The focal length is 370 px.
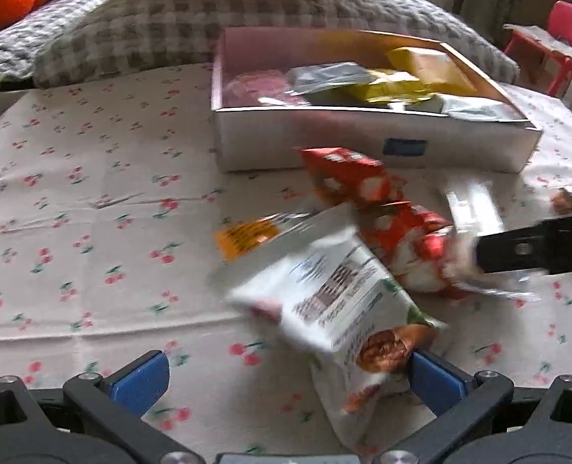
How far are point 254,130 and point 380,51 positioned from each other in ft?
0.800

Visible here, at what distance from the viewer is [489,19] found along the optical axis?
1.660 meters

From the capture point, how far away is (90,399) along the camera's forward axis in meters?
0.075

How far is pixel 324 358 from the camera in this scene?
5.15 inches

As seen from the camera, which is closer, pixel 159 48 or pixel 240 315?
pixel 240 315

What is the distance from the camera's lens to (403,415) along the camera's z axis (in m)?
0.141

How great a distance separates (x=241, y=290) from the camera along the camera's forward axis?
148 mm

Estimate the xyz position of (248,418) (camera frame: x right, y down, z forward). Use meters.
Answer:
(-0.016, 0.078, 0.140)

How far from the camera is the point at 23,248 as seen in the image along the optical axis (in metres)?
0.198

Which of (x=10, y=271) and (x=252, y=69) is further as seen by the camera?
(x=252, y=69)

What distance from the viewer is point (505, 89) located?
1.351ft

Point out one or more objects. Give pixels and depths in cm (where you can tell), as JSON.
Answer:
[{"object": "white pecan packet", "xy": [341, 306], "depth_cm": 14.1}, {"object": "long clear packet", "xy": [473, 211]}, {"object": "orange sachet", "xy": [246, 234]}, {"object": "red stool", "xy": [565, 31], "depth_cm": 113.0}]

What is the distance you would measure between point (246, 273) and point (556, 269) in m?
0.129

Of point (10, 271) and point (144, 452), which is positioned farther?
point (10, 271)

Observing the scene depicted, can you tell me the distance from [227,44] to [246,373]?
32.8 cm

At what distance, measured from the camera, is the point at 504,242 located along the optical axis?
0.150 m

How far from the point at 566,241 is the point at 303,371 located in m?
0.125

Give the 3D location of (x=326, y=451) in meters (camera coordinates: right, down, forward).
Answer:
(0.017, 0.089, 0.131)
